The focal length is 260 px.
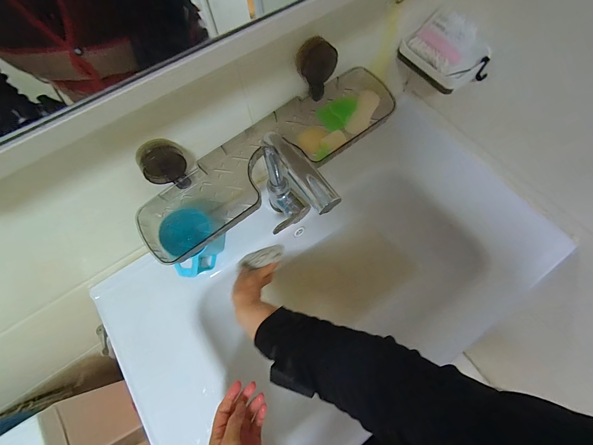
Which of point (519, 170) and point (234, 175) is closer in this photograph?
point (234, 175)

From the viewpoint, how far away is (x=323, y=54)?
0.379 metres

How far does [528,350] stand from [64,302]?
154.7 centimetres

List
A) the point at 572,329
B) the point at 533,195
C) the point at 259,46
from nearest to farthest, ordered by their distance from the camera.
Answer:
the point at 259,46, the point at 533,195, the point at 572,329

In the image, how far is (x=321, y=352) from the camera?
0.348 meters

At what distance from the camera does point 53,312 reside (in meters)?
0.993

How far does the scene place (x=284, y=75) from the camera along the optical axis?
0.394m

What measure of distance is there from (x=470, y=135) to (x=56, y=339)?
4.862 feet

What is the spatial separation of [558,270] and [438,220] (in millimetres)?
291

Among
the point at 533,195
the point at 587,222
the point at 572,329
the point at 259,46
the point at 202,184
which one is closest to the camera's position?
the point at 259,46

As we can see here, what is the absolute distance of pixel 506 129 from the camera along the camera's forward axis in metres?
0.555

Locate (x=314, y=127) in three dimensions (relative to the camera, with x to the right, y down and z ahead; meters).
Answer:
(0.030, -0.162, 0.451)

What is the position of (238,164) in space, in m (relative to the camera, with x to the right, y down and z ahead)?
(-0.096, -0.095, 0.437)

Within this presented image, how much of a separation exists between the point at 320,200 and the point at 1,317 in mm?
1179

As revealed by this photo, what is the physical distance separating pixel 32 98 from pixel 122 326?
474 mm

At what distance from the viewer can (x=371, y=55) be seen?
470mm

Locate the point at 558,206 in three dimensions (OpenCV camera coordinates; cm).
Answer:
(51.2, -3.2, 51.8)

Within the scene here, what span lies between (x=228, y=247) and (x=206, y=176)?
164 millimetres

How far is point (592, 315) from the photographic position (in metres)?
0.570

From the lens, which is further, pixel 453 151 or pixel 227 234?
pixel 453 151

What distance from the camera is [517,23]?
47.2 centimetres

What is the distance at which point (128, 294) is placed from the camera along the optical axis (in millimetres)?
501

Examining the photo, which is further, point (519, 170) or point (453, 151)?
point (453, 151)
